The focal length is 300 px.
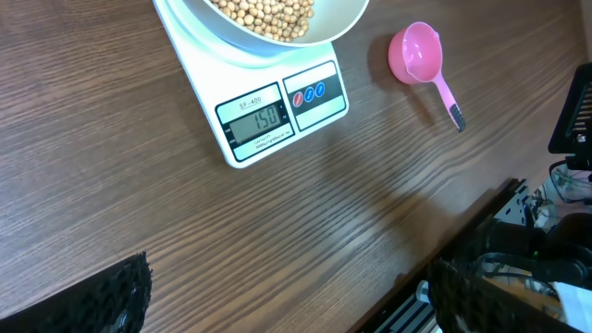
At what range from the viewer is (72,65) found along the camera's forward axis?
0.736 feet

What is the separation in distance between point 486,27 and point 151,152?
0.539 metres

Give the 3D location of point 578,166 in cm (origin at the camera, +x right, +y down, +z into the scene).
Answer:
(26.6, -0.1, 28.0)

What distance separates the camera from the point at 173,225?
0.861 ft

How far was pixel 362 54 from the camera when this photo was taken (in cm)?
36.1

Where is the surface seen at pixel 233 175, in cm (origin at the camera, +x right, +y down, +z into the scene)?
(-6.1, 0.7, 28.7)

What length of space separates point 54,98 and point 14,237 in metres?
0.103

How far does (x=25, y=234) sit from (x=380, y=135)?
0.354 meters

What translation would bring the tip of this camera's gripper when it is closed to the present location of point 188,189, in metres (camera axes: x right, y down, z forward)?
(-0.096, -0.014, 0.172)

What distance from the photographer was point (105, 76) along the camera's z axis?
9.23 inches

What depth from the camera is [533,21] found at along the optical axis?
562 mm

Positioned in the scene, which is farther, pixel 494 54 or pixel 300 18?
pixel 494 54

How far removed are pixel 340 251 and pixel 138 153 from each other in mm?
238

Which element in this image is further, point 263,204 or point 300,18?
point 263,204

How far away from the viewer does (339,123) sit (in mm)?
347

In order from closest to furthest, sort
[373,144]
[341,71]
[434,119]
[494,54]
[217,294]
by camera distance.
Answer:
[217,294]
[341,71]
[373,144]
[434,119]
[494,54]

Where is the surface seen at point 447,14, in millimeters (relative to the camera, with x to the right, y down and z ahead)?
(221, -226, 438)

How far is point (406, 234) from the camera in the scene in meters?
0.407

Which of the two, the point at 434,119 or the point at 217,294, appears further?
the point at 434,119

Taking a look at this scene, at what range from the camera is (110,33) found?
0.235 meters

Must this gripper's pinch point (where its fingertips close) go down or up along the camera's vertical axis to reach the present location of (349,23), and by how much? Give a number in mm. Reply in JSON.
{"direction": "up", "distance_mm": 142}

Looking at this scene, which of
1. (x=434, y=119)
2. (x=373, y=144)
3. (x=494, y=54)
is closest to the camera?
(x=373, y=144)

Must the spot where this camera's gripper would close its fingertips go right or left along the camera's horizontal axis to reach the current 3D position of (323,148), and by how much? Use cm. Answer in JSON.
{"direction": "right", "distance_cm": 3.0}

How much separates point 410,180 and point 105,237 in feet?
1.155

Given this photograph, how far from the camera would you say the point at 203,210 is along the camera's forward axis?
27.5 centimetres

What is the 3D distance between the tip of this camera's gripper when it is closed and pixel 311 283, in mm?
258

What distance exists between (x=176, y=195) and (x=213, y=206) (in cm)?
3.4
